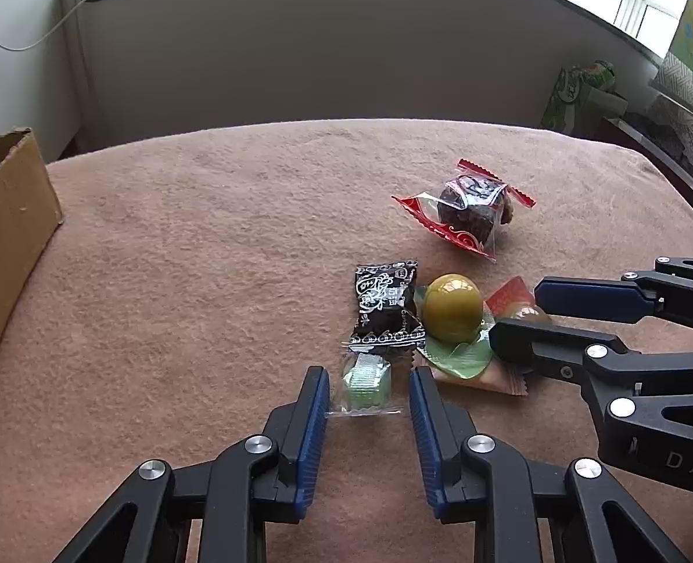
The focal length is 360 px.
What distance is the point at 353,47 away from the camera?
571mm

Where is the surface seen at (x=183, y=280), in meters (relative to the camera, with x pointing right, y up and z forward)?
(-0.074, 0.000, 0.151)

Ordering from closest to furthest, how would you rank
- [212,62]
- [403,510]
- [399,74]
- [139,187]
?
1. [403,510]
2. [139,187]
3. [212,62]
4. [399,74]

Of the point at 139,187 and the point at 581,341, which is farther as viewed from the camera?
the point at 139,187

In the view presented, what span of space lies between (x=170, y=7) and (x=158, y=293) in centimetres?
58.9

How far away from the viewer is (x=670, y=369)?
0.066 m

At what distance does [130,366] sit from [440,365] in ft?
0.402

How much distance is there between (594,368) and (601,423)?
0.021m

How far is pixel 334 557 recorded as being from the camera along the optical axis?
0.282 feet

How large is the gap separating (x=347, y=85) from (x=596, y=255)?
59.5cm

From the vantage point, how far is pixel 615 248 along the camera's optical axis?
20.0 cm

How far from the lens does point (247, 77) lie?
568 mm

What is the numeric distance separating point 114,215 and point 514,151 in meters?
0.298

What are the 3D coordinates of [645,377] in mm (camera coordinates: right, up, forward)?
(83, -27, 71)

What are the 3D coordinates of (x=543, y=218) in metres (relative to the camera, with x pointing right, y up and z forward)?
(0.129, 0.042, 0.208)

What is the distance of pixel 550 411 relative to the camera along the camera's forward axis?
0.123 metres

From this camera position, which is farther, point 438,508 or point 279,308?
point 279,308

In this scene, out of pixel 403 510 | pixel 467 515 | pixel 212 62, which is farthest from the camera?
pixel 212 62

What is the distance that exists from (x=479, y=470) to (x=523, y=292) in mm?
108

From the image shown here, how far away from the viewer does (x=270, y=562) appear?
0.083m

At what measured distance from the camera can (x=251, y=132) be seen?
0.776 feet

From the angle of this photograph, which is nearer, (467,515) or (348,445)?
(467,515)

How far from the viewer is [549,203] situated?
0.221m
